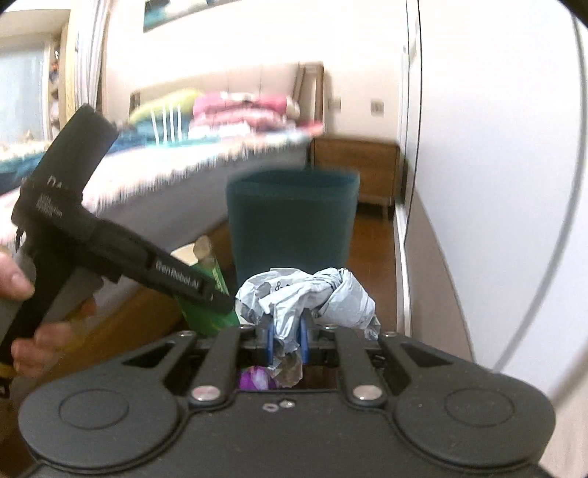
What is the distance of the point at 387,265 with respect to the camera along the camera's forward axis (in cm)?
103.4

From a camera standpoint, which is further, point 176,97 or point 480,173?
point 176,97

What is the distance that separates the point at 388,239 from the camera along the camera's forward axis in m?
1.238

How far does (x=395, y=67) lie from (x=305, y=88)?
1.884 ft

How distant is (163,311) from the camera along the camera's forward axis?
460 millimetres

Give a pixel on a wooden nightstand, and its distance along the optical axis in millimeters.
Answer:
[357,166], 1313 millimeters

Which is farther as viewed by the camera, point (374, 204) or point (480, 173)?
point (374, 204)

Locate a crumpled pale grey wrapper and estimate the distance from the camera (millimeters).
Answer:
(312,294), 123 millimeters

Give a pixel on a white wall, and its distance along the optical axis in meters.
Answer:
(496, 147), 0.226 meters

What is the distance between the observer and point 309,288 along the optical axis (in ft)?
0.403

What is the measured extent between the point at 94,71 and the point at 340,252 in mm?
2699

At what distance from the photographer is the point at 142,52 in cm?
160.6

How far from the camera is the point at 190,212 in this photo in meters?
0.582

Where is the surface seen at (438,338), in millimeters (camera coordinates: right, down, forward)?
(235, 139, 363)

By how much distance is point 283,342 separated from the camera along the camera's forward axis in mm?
110

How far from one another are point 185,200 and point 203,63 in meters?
1.650

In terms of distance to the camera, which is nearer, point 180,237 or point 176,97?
point 180,237

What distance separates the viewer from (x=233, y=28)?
4.600 feet

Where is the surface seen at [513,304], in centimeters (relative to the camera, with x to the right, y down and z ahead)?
(19.5, 4.8, 17.2)

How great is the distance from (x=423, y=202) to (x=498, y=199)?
0.480 meters
